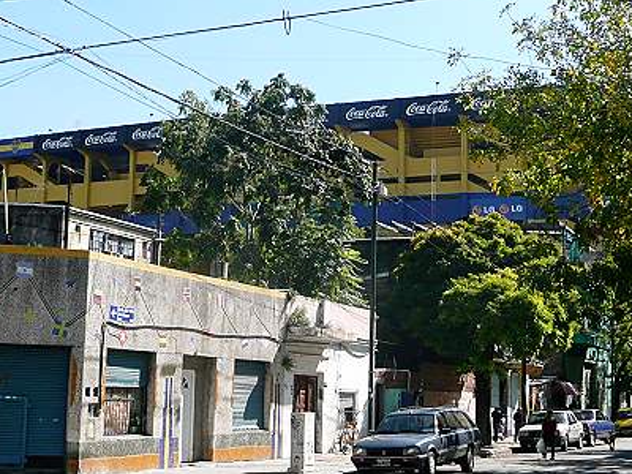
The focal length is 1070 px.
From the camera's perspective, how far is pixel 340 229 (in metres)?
44.2

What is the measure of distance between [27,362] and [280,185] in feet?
72.4

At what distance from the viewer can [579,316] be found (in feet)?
121

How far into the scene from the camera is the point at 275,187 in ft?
142

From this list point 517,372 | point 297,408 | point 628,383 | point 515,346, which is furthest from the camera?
point 628,383

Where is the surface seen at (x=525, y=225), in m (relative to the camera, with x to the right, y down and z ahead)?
(10.97, -0.62, 56.32)

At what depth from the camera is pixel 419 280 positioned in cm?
4196

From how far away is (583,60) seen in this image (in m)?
19.6

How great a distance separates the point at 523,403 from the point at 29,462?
32727 millimetres

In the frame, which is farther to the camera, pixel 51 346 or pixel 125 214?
pixel 125 214

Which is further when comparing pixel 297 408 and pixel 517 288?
pixel 517 288

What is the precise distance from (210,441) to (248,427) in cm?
232

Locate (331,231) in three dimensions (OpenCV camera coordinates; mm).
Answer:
(607, -225, 43412)

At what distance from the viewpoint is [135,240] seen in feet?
136

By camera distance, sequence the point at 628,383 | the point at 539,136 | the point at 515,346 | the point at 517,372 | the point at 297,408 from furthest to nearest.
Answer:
the point at 628,383 → the point at 517,372 → the point at 515,346 → the point at 297,408 → the point at 539,136

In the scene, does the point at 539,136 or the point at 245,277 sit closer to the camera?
the point at 539,136

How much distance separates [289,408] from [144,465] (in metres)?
7.67

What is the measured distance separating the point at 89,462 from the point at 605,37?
43.8 feet

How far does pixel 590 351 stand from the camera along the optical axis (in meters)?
72.8

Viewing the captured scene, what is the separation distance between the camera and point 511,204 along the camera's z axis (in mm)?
69139

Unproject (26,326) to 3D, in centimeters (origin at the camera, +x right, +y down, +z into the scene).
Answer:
(-603, 186, 2205)

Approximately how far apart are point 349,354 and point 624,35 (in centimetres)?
1833

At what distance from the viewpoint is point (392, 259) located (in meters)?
50.5
